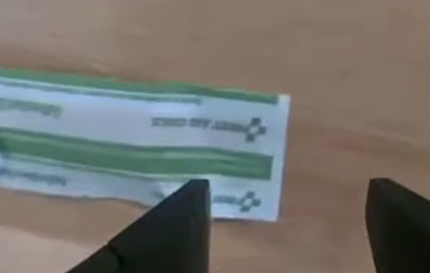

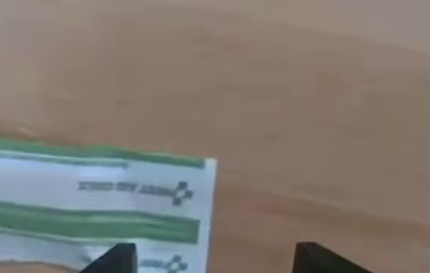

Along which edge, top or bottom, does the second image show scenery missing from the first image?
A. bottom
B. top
B.
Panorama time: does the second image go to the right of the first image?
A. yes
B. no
A.
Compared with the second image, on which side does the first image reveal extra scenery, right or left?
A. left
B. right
A.
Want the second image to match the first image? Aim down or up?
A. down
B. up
A.
